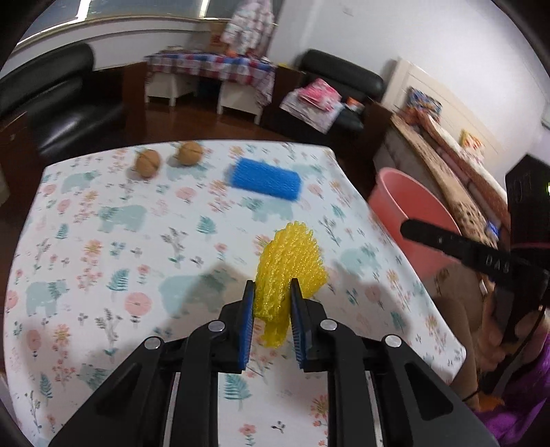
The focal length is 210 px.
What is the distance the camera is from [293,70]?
1148mm

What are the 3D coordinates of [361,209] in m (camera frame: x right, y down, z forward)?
(0.130, -0.035, 0.293)

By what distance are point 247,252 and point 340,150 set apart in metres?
1.513

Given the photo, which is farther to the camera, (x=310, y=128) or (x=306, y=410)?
(x=310, y=128)

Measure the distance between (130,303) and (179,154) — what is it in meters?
0.191

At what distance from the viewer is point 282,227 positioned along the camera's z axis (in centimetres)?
23.7

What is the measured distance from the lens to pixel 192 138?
124.8 cm

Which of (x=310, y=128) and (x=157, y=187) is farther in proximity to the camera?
(x=310, y=128)

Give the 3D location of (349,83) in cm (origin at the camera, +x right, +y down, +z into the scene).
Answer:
(67.3, -132.4, 144.1)

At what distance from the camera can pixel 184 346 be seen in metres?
0.070

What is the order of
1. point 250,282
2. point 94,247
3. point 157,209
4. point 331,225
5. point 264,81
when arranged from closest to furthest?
point 250,282
point 94,247
point 157,209
point 331,225
point 264,81

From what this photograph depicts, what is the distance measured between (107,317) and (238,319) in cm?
12.9

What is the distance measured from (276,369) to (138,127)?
4.358 feet

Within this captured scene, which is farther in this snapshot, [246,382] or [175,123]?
[175,123]

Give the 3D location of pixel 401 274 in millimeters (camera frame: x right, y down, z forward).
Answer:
(163, 52, 231)

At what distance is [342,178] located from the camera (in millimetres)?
332

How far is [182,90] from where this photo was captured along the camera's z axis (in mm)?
1571

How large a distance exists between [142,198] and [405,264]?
33.6 cm

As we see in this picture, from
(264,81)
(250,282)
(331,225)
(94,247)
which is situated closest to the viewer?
(250,282)

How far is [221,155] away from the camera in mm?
289

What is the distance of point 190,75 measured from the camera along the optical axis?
1.532m

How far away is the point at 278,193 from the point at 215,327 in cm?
20.9

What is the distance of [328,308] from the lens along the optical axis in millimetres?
185
